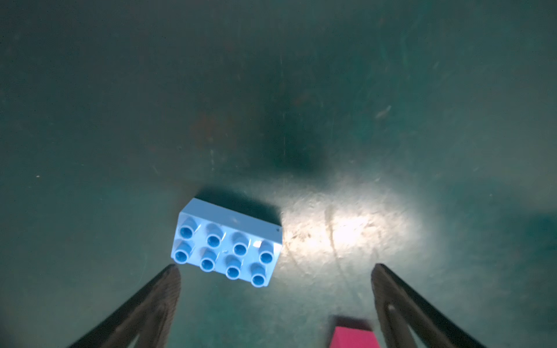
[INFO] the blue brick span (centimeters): 5.9
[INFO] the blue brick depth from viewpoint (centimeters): 11.3
